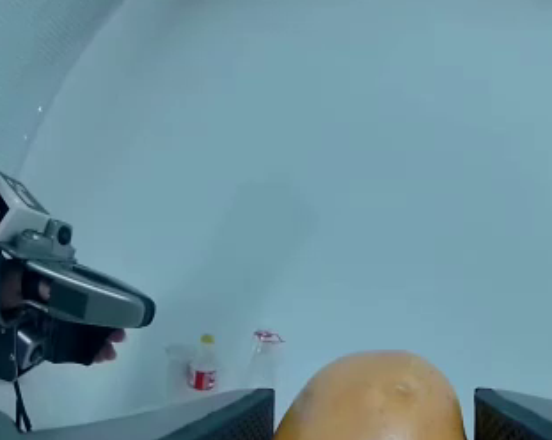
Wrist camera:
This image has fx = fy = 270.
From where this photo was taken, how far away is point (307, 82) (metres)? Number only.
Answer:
0.862
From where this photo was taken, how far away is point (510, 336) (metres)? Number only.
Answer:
0.425
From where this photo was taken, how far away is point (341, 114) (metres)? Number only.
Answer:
0.770
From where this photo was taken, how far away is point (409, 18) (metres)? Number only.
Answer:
0.823
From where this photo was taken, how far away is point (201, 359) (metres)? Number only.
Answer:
0.640
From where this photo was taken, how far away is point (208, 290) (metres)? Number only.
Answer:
0.746
